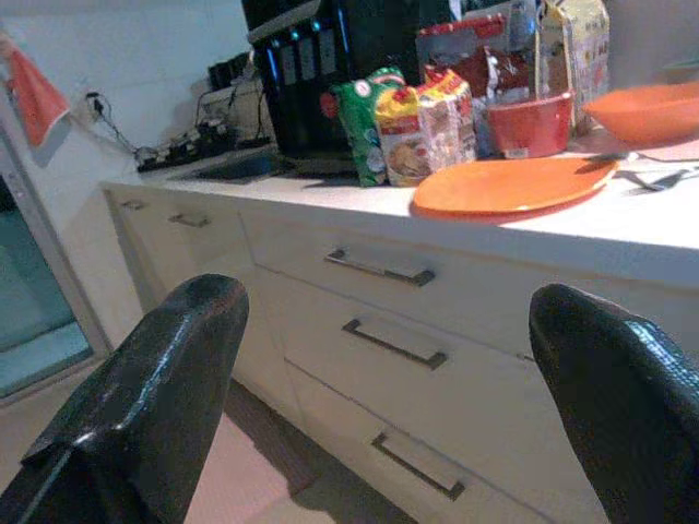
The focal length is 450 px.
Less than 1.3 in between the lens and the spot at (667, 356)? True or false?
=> false
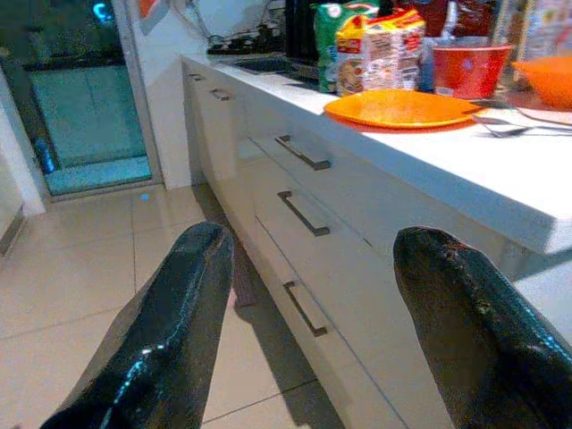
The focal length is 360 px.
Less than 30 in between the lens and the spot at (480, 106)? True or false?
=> true
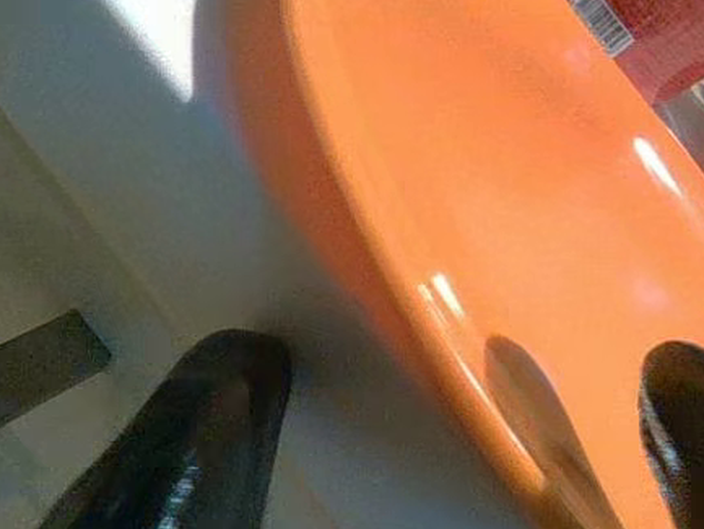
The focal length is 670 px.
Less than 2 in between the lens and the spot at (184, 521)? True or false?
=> false
